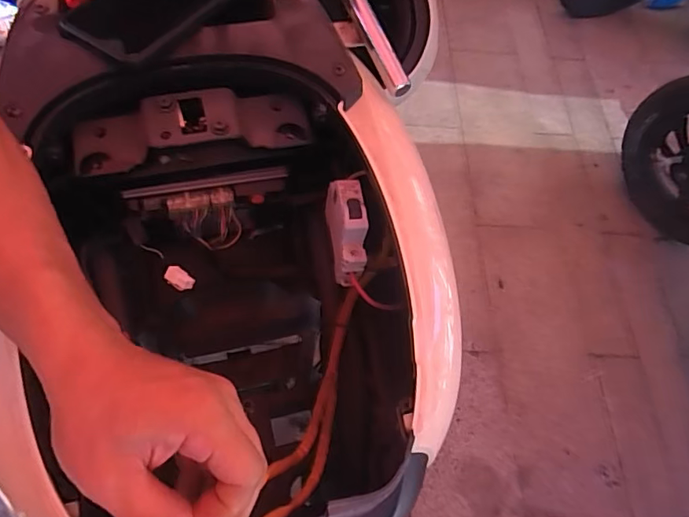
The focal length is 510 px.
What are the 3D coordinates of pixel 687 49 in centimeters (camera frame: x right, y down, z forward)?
(91.3, -55.8, 140.3)

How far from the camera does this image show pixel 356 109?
384 mm

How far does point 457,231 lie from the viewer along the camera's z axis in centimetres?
114.2

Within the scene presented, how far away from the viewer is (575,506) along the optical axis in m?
0.884

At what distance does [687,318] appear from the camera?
1093mm

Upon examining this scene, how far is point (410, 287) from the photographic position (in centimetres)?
34.8

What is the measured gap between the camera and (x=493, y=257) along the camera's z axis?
3.645 feet

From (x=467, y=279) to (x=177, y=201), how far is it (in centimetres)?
75.0

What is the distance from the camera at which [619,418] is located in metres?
0.977

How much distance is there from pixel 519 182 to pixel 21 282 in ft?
3.757

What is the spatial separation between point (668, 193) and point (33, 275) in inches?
48.39

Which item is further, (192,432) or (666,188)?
(666,188)

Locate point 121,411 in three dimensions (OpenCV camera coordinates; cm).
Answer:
(-10.2, 7.0, 23.0)

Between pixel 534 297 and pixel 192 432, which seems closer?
pixel 192 432

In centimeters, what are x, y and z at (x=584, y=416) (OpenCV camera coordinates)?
(44.5, 29.4, 96.9)

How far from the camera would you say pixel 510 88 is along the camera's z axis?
4.502 ft

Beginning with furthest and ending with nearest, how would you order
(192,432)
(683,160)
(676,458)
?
(683,160)
(676,458)
(192,432)

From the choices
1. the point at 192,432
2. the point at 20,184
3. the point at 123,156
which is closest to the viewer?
the point at 192,432

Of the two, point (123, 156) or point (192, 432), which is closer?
point (192, 432)

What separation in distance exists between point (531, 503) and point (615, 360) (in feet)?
1.123

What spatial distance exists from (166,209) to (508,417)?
75.2 centimetres

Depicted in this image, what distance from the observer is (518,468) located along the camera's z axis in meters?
0.903

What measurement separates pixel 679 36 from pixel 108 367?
169.8 cm
